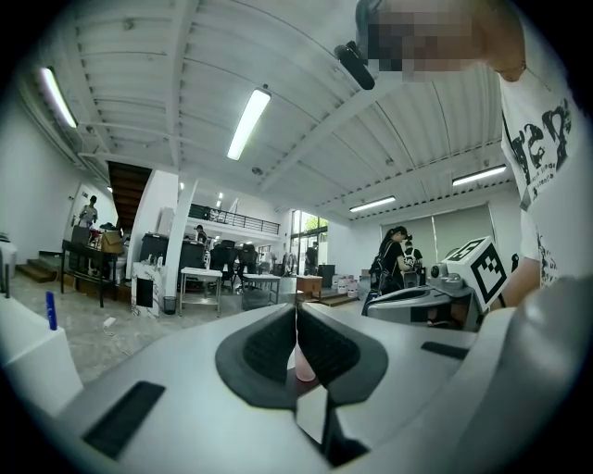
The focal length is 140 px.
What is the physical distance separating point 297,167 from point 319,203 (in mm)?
1844

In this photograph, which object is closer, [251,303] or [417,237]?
[251,303]

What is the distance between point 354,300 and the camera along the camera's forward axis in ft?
13.376

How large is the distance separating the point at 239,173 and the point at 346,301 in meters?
4.574

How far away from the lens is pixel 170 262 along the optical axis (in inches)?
83.65

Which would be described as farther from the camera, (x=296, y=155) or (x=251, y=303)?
(x=251, y=303)

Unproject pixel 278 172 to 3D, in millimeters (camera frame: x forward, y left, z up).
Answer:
(2681, 364, 1256)

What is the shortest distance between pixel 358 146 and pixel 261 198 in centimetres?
259.5

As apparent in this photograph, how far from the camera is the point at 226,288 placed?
10.914 feet

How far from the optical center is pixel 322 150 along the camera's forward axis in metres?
2.253

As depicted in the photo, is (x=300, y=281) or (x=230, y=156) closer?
(x=230, y=156)

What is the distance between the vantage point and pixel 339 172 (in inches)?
110.90

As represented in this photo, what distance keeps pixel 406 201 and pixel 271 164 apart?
3.967m

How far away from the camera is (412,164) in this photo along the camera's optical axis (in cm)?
213.4

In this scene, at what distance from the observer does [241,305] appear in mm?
2993

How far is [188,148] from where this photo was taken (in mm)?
2120

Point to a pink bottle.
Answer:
[305, 367]

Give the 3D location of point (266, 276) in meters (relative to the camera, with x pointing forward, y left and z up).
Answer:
(3.205, 0.712, -0.986)
